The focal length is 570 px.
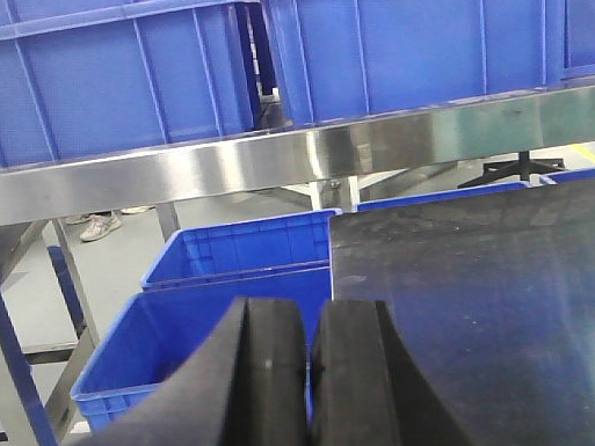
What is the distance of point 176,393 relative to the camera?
82 millimetres

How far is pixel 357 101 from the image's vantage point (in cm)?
65.4

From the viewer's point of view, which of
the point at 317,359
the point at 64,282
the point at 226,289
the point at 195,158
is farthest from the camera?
the point at 64,282

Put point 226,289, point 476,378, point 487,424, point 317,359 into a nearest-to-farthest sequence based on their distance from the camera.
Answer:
point 317,359 → point 487,424 → point 476,378 → point 226,289

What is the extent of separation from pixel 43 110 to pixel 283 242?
82.4 centimetres

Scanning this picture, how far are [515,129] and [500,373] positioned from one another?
32.7 cm

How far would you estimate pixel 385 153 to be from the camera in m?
0.612

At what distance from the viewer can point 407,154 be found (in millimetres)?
613

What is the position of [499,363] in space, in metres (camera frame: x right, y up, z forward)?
(0.123, -0.086, 0.356)

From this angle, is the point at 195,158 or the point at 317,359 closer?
the point at 317,359

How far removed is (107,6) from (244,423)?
61.4cm

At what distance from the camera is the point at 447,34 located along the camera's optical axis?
629mm

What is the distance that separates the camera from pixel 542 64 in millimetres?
636

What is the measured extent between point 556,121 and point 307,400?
22.67 inches

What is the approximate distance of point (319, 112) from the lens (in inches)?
25.94

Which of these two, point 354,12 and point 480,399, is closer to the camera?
point 480,399

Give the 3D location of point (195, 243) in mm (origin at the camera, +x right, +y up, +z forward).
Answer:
(-246, -51, 1385)

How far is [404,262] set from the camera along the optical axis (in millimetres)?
506

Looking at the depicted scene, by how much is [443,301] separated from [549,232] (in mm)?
151

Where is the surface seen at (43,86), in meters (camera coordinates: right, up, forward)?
(-0.281, 0.152, 0.634)

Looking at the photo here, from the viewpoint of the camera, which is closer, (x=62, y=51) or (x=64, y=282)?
(x=62, y=51)

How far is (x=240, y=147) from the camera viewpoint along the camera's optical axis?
61.4cm

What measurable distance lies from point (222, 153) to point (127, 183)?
4.37 inches
